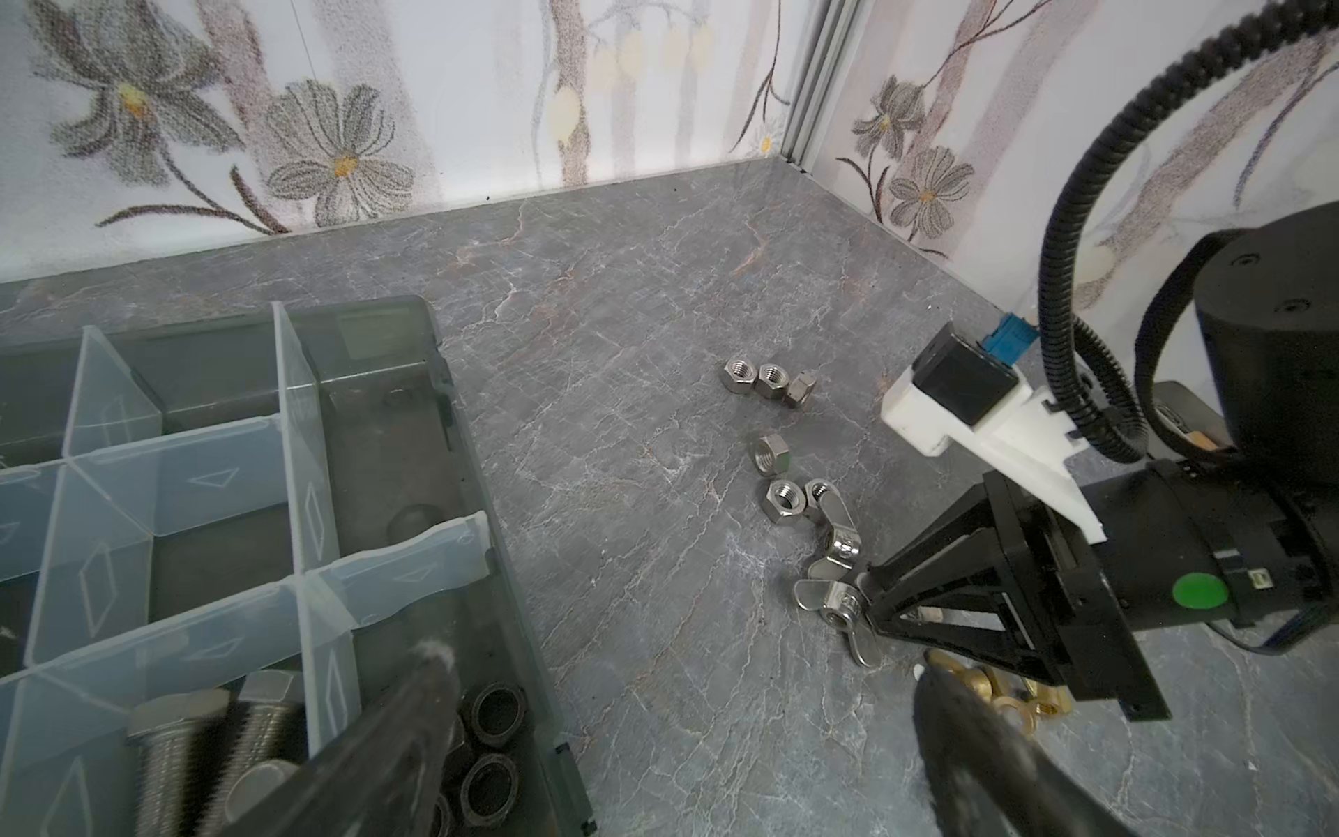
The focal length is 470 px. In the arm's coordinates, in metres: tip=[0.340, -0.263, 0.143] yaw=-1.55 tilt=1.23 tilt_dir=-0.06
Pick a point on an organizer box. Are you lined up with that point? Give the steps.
Organizer box: pixel (406, 434)
Where the gripper would land, going straight down: (611, 776)
Offset right in the image ≈ -0.129 m
Offset up in the image ≈ 0.142 m
Image right, in the arm's axes = (cos(yaw), sin(yaw)) = (cos(-1.55), sin(-1.55)) = (0.021, -1.000)
Image up, in the arm's axes = (-sin(yaw), cos(yaw)) = (1.000, 0.021)
Move = offset right × image right + offset up × image up = -0.129 × (0.021, -1.000) + 0.142 × (1.000, 0.021) = (0.139, 0.132) m
Target = tip + move = (0.340, -0.263) + (0.139, 0.132) = (0.479, -0.131) m
Distance to move = √(0.139² + 0.132²) = 0.192 m
Lined up (within 0.02 m)? 0.192 ≥ 0.02, so no
